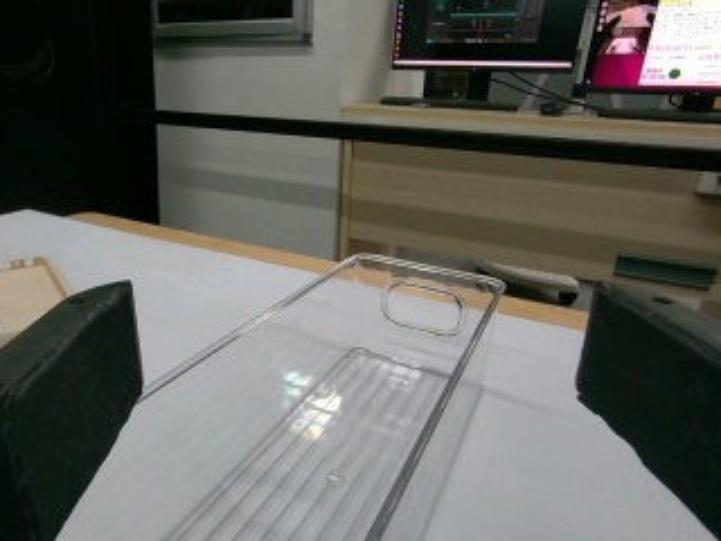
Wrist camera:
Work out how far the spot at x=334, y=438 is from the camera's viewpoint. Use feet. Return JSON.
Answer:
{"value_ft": 0.9}
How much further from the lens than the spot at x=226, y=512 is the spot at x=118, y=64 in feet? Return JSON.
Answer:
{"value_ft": 4.1}
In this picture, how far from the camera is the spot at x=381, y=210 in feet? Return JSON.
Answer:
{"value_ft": 5.2}
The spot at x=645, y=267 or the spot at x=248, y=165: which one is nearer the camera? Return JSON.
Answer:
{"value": "spot at x=645, y=267"}
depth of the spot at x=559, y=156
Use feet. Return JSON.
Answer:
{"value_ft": 3.4}
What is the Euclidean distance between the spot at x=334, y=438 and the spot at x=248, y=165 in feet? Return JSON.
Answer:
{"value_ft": 5.1}
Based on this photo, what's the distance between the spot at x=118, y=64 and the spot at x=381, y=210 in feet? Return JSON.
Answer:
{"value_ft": 3.1}
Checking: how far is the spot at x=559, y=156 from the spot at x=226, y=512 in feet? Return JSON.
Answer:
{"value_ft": 3.3}
